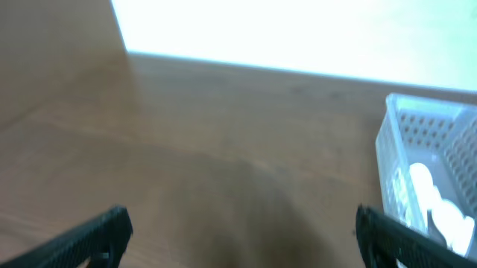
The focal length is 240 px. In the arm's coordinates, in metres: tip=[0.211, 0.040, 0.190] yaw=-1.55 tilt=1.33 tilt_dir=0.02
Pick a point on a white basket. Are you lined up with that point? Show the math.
White basket: pixel (387, 141)
Going straight down, the gripper lands: below the picture
Gap right in the picture: about 0.215 m
Gap up in the picture: about 0.209 m
Picture right, in the arm's axes = (cos(yaw), sin(yaw)) = (cos(-1.55), sin(-1.55)) = (0.021, -1.000)
Picture up, in the arm's axes = (-sin(yaw), cos(yaw)) = (1.000, 0.021)
Move = gap right * picture right + gap up * picture up = 0.215 * (0.021, -1.000) + 0.209 * (1.000, 0.021) = (0.214, -0.211) m
New position = tip + move = (0.211, 0.040) + (0.214, -0.211) = (0.425, -0.171) m
Length of the move = sqrt(0.214^2 + (-0.211)^2) = 0.301 m
Lined up (within 0.02 m)? 0.301 >= 0.02, so no
